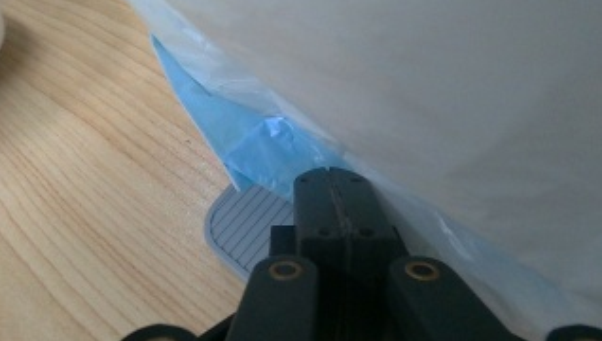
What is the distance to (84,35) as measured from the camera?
0.678 feet

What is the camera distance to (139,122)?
16.5cm

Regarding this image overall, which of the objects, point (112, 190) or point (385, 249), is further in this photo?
point (112, 190)

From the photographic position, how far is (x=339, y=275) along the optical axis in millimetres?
78

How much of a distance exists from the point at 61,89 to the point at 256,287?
163mm

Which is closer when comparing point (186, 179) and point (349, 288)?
point (349, 288)

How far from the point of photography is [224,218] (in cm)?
13.3

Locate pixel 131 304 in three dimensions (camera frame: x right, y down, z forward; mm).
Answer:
(-50, 40, 119)

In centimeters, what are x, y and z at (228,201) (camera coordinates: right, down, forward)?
(-2.4, 1.1, 13.7)

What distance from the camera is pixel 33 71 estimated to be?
193 mm

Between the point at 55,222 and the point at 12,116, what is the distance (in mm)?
68

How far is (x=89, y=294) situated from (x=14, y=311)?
24 mm

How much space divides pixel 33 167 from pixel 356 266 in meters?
0.140

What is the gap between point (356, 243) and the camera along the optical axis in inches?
3.05

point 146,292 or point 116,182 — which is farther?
point 116,182

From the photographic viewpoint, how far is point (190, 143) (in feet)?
0.507

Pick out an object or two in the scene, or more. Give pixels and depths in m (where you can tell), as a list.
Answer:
- white bag (460, 69)
- blue bag (252, 144): 0.134 m

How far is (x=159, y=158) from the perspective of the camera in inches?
5.98
